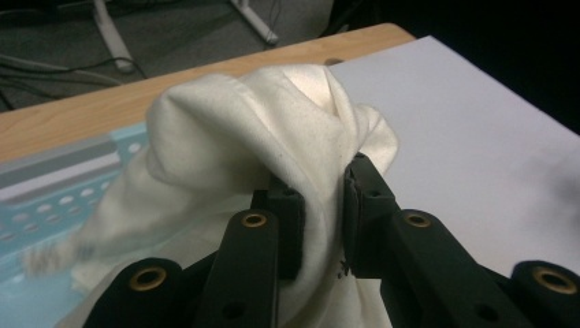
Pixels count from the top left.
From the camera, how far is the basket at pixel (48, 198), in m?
0.223 metres.

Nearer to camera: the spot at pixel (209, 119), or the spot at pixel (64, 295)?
The spot at pixel (209, 119) is the nearer one.

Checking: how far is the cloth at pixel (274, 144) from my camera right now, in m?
Maybe 0.086 metres.

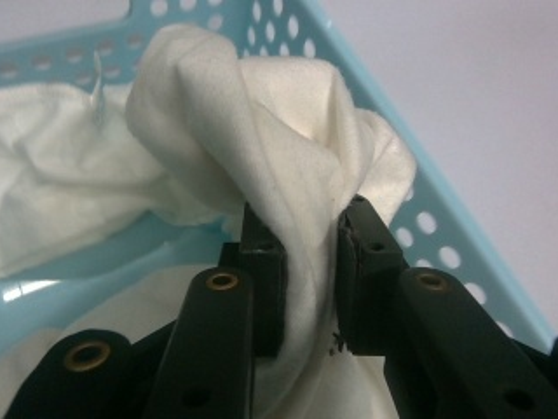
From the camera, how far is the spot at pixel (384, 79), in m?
0.264 metres.

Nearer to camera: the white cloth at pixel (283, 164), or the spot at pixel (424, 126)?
The white cloth at pixel (283, 164) is the nearer one.

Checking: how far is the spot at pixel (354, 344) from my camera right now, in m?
Maybe 0.080 metres.

